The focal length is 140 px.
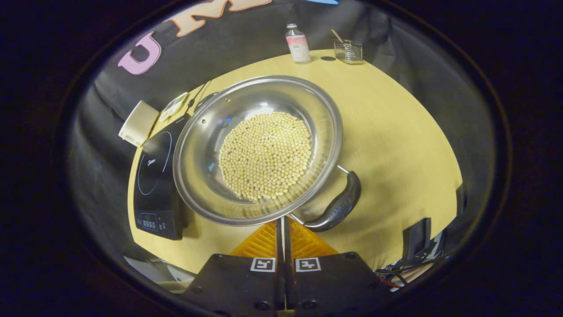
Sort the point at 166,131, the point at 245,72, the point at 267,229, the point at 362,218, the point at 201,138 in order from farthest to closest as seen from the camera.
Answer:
the point at 245,72 > the point at 166,131 > the point at 201,138 > the point at 362,218 > the point at 267,229

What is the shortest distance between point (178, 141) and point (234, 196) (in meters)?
0.162

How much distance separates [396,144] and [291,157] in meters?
0.198

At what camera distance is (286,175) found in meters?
0.211

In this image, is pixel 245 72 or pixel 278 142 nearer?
pixel 278 142

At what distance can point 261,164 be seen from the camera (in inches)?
9.03

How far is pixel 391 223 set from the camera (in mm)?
146

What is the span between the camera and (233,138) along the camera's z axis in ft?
0.865

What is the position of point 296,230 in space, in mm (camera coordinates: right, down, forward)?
(13, 69, 114)

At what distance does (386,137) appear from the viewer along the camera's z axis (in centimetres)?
20.5

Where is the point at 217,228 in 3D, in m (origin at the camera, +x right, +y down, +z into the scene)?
(-0.115, 0.134, 0.211)

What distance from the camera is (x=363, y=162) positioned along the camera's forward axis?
7.85 inches

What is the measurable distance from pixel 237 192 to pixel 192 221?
14.1 cm

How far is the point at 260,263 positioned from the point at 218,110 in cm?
29.3

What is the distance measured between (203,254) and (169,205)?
12.9cm

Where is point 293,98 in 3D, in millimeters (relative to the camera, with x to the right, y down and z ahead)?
(21, -127, 226)

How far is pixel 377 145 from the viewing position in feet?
0.670

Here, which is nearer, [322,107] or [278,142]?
[322,107]

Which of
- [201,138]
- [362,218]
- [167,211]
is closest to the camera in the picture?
[362,218]

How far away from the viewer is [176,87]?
0.435 metres

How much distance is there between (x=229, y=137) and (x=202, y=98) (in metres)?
0.330

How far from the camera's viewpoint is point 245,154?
245 mm

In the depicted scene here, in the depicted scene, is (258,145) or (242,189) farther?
(258,145)
